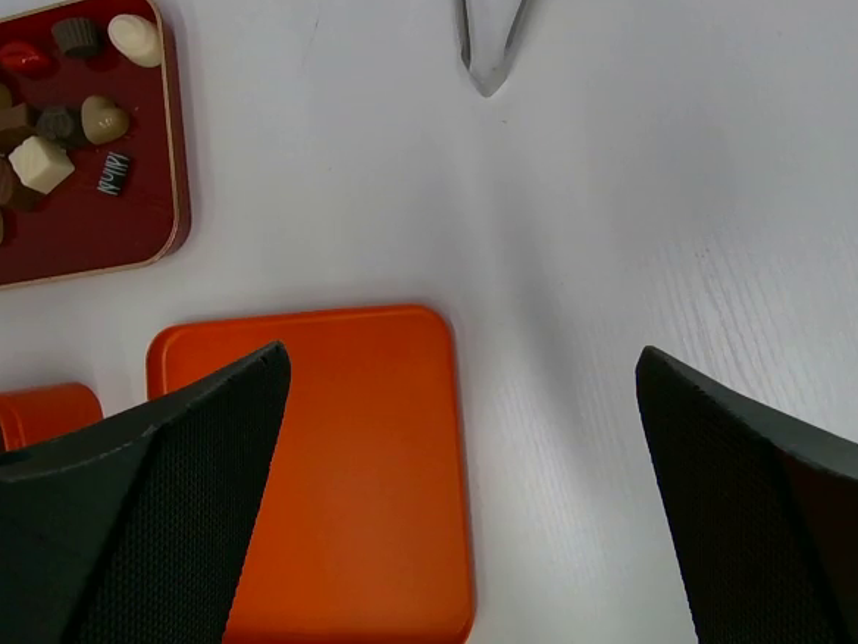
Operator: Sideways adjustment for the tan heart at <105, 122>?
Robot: left by 8.6 inches
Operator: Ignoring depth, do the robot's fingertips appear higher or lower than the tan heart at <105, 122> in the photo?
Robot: lower
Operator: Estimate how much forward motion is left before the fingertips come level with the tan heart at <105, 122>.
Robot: 8.5 inches
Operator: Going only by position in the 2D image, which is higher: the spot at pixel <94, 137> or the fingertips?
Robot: the spot at pixel <94, 137>
